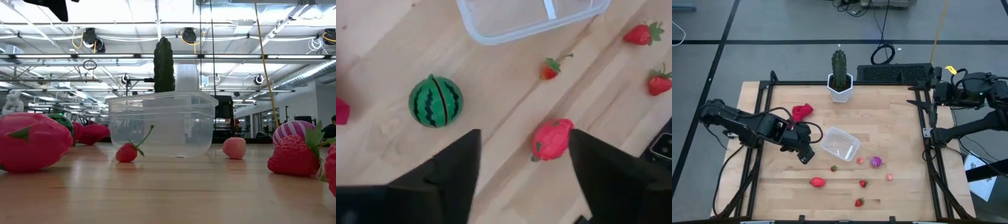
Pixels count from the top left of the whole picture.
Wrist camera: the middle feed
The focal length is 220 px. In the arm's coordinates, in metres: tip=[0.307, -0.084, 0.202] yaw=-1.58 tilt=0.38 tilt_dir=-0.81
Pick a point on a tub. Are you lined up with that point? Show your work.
Tub: pixel (525, 3)
Spot straight below the gripper: (473, 103)
Error right in the image ≈ 0.077 m
Error up in the image ≈ 0.142 m
Image right, in the arm's axes = (cos(yaw), sin(yaw)) = (cos(-1.58), sin(-1.58)) = (-0.009, -1.000)
Image up, in the arm's axes = (-sin(yaw), cos(yaw)) = (1.000, -0.009)
Move = error right * image right + error up * image up = 0.077 * (-0.009, -1.000) + 0.142 * (1.000, -0.009) = (0.141, -0.078) m
New position = tip + move = (0.307, -0.084) + (0.141, -0.078) = (0.448, -0.162) m
Length of the move = sqrt(0.141^2 + (-0.078)^2) = 0.161 m
Lined up (within 0.02 m)? 0.161 >= 0.02, so no
